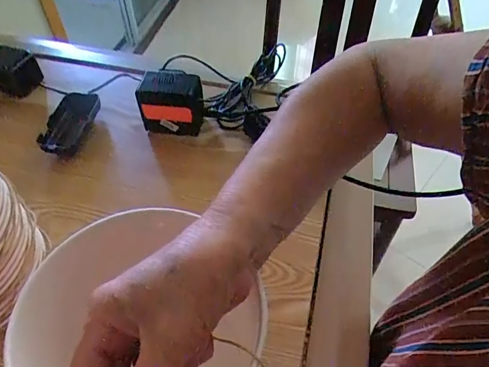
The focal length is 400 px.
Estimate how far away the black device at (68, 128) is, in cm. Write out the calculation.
Edges: (86, 93), (53, 153)
True span ≈ 9.6 cm
Apparent span = √((86 − 53)² + (153 − 93)²) = 68 px
Distance = focal length × true span ÷ apparent span = 400 × 9.6 ÷ 68 = 56.5 cm
